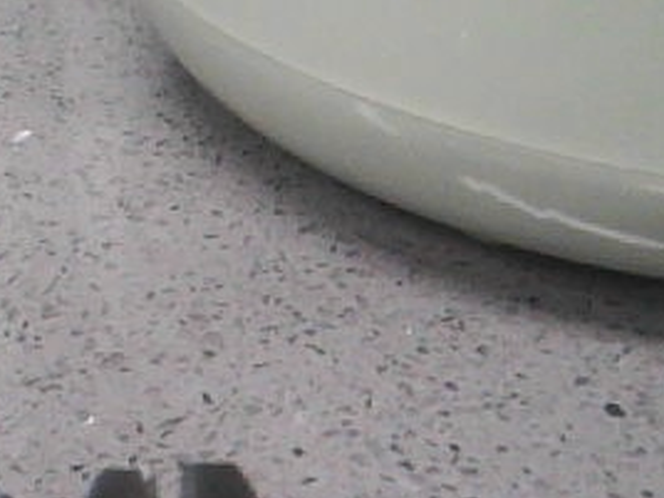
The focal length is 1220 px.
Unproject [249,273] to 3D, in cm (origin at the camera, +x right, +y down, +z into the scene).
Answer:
(-1.6, 0.5, 23.2)

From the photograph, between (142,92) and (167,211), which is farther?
(142,92)

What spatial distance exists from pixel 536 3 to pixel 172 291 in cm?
8.2

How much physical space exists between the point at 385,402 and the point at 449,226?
0.058 meters

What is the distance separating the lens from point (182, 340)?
213 mm

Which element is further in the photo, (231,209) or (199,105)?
(199,105)

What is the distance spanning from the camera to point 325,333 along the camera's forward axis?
0.721 ft

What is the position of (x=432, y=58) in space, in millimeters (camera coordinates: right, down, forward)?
(16, -31, 202)

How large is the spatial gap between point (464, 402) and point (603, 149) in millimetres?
46

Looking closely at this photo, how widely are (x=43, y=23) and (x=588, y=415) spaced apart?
0.185 metres

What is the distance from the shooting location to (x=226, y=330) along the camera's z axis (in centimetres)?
21.7

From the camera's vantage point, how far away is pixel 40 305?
8.56 inches

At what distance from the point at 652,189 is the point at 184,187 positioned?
0.320 ft

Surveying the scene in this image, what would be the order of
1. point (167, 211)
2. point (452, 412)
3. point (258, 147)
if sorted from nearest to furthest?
point (452, 412)
point (167, 211)
point (258, 147)

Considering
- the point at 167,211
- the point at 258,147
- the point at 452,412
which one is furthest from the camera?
the point at 258,147

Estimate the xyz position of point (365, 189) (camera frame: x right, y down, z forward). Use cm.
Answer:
(0.6, -1.1, 23.9)

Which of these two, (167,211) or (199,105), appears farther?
(199,105)

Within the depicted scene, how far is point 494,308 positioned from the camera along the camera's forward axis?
231mm

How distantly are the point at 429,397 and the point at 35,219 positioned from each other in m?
0.088

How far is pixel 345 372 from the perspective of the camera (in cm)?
21.1

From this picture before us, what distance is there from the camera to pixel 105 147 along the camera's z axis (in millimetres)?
267

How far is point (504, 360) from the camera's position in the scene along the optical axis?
218 millimetres

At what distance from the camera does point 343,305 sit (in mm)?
227
